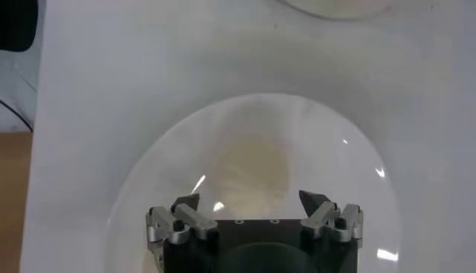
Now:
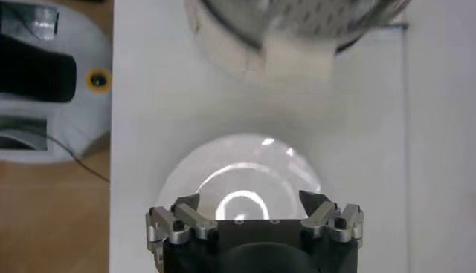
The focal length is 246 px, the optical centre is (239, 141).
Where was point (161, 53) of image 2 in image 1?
out of view
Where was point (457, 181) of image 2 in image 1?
out of view
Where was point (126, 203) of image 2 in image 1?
[60, 199]
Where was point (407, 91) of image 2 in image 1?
out of view
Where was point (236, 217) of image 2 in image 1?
hidden
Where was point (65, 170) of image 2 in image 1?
[22, 144]
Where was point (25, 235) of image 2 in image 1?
out of view
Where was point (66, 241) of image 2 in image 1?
[17, 232]
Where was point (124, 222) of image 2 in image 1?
[53, 234]
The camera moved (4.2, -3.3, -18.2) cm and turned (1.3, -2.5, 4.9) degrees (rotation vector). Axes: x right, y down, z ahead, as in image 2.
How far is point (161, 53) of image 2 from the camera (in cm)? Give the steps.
In image 1: out of view, so can't triangulate
Depth by eye ≈ 42.7 cm
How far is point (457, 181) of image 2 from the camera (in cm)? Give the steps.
In image 1: out of view, so can't triangulate
Depth by eye ≈ 53.8 cm
